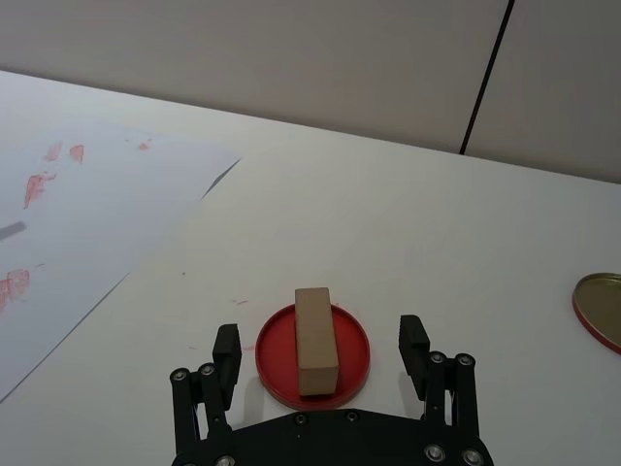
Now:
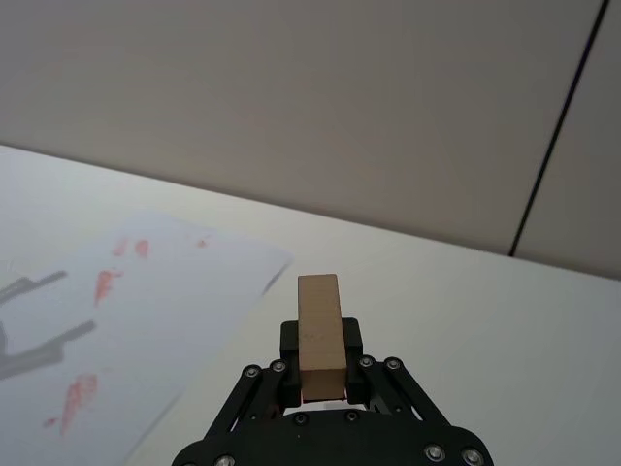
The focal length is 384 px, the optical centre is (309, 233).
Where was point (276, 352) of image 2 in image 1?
[219, 244]
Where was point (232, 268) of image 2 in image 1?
[175, 169]
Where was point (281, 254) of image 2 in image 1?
[228, 156]
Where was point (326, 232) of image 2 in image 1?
[276, 135]
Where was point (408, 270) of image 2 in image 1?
[358, 168]
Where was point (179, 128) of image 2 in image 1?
[112, 23]
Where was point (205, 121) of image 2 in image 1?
[139, 13]
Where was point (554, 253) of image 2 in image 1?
[502, 150]
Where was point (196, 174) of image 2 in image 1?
[136, 79]
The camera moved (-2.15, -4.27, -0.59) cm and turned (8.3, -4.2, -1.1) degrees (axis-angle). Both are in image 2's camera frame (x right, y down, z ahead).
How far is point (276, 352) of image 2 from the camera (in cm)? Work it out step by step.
Match in image 1: (219, 244)
Lens distortion: small
Corrected for the turn = (219, 244) rotated by (-8.3, 4.2, 1.1) degrees = (246, 298)
Shift in y = 298 - 352 = -54 px
Pixels from centre = 298 - 233 = 65 px
Depth = (focal length * move down - pixels from centre * move ahead) / shift = (384 * (-4.27) - 65 * (-0.59)) / (-54) = (-1639.68 - (-38.35)) / (-54) = -1601.33 / (-54) = 29.7 cm
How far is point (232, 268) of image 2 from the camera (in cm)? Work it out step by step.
Match in image 1: (175, 169)
Lens distortion: small
Corrected for the turn = (175, 169) rotated by (-8.3, 4.2, 1.1) degrees = (208, 224)
Shift in y = 224 - 268 = -44 px
Pixels from centre = 224 - 233 = -9 px
Depth = (focal length * move down - pixels from centre * move ahead) / shift = (384 * (-4.27) - (-9) * (-0.59)) / (-44) = (-1639.68 - 5.31) / (-44) = -1644.99 / (-44) = 37.4 cm
